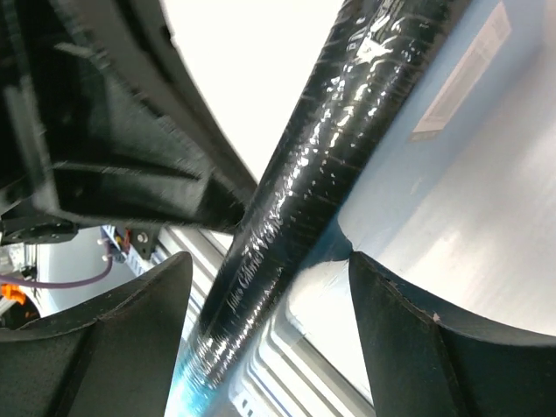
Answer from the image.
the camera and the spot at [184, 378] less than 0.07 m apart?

No

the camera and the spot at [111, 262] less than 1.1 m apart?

Yes

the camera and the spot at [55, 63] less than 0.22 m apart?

Yes

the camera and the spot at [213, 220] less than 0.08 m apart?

No

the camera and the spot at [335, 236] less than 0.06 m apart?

No

